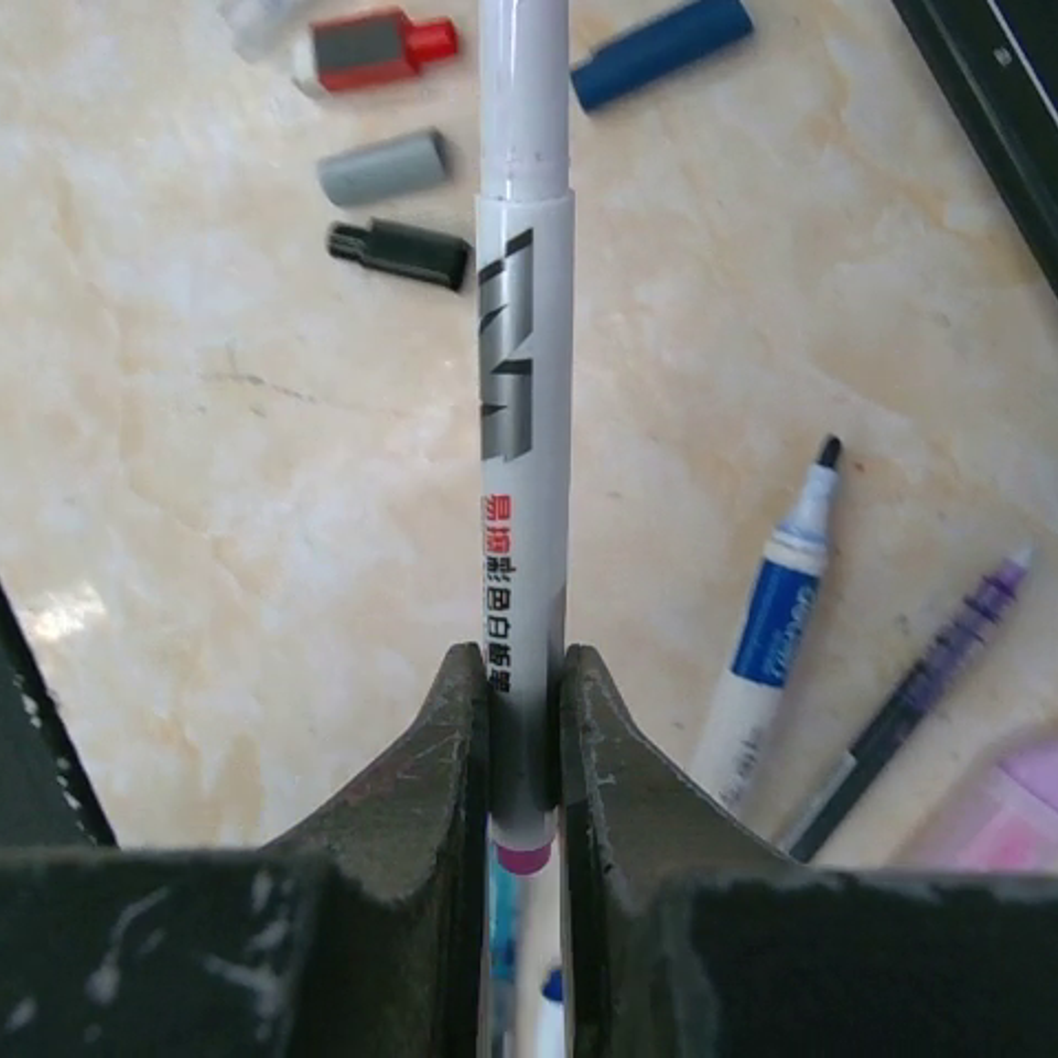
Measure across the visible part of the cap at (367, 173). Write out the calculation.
True size ≈ 3.2 cm
Edges: (320, 186), (446, 153)
Size in pixels = √((446 - 320)² + (186 - 153)²) = 130 px
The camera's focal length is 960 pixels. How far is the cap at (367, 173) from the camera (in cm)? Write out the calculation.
Distance = focal length × true size / size in pixels = 960 × 3.2 / 130 = 23.6 cm
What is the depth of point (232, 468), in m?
0.253
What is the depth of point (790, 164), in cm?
22.1
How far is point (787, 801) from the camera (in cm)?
23.4
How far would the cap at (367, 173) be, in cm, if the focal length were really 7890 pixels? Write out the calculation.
Distance = focal length × true size / size in pixels = 7890 × 3.2 / 130 = 194.2 cm
